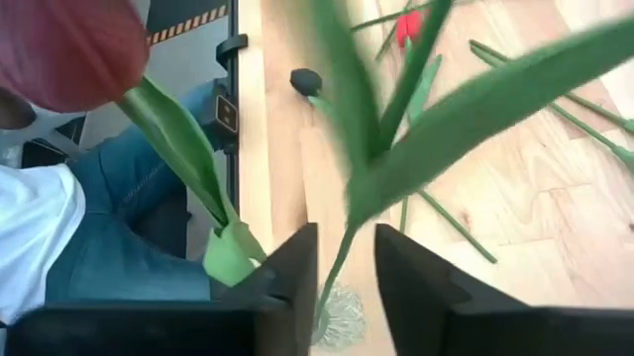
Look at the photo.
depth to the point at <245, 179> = 42.8 cm
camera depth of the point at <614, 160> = 29.6 cm
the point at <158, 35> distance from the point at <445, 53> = 226.2 cm
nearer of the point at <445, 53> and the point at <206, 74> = the point at <445, 53>
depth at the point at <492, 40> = 38.0 cm
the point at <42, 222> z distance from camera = 68.3 cm
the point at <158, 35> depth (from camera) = 211.6 cm
